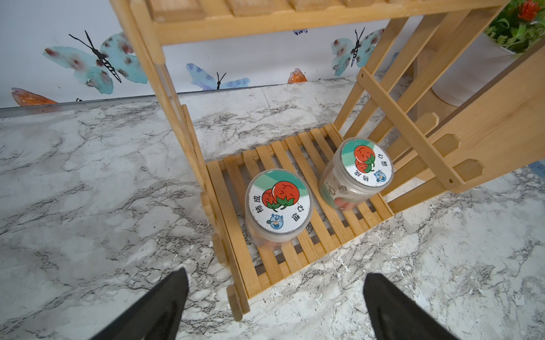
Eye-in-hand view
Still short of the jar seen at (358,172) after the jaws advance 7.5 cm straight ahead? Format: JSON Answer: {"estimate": true}
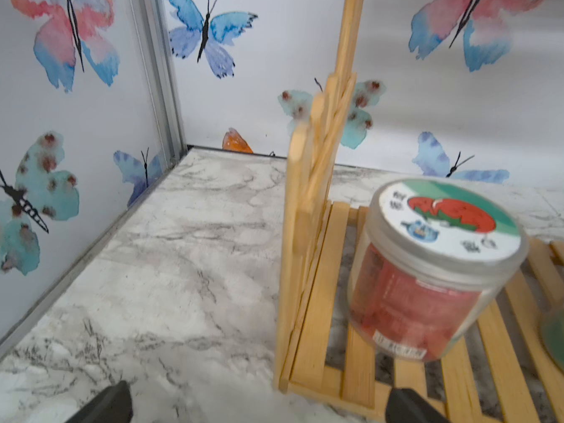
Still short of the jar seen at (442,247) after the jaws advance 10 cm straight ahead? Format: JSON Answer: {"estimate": false}
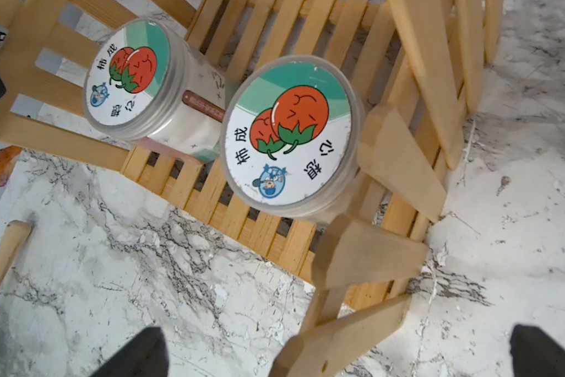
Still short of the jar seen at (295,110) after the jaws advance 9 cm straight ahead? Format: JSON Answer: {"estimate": true}
